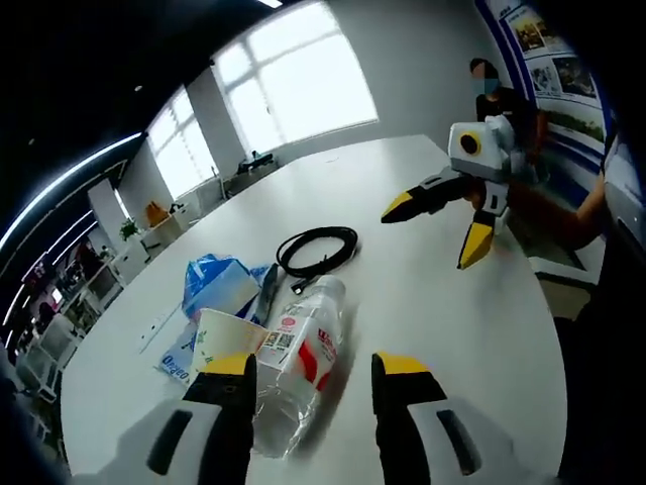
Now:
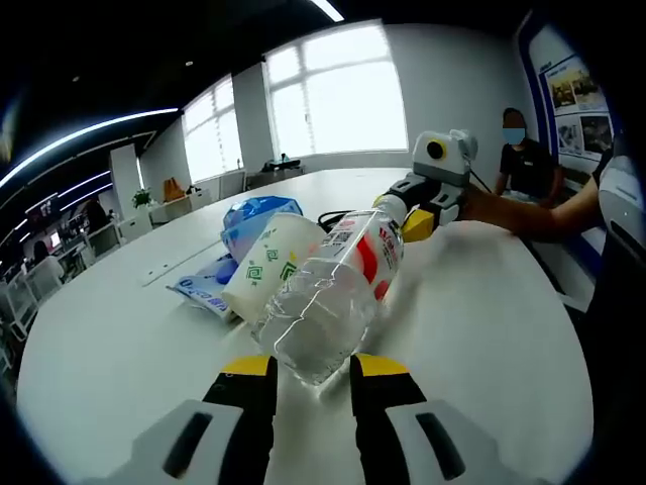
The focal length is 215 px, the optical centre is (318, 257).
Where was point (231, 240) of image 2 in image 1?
[190, 316]
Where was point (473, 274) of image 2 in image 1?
[448, 308]
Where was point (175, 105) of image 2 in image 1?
[137, 130]
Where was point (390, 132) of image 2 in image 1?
[355, 104]
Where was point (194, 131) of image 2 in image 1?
[162, 150]
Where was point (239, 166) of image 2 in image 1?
[215, 172]
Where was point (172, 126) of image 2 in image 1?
[140, 150]
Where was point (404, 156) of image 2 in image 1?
[375, 126]
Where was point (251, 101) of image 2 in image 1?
[210, 107]
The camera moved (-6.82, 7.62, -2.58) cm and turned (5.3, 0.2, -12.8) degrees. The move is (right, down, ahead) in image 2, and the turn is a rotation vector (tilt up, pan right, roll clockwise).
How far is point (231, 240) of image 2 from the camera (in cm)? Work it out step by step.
Match in image 1: (190, 316)
Lens distortion: too large to triangulate
Depth by eye ~ 24.0 cm
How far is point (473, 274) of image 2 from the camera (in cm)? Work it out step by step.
Match in image 1: (448, 308)
Lens distortion: too large to triangulate
Depth by eye ~ 20.5 cm
